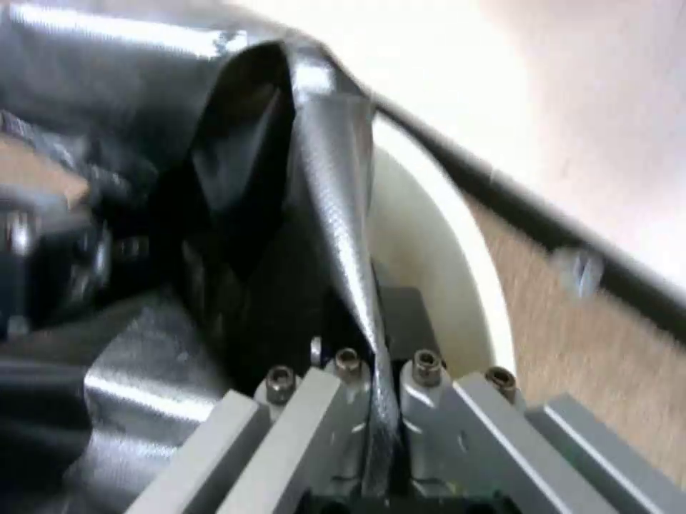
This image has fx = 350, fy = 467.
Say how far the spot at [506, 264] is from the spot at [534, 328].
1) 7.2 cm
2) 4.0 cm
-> 1
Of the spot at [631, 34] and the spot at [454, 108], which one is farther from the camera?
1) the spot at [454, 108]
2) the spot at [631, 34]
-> 1
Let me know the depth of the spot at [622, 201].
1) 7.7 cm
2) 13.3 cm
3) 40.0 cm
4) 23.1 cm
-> 3
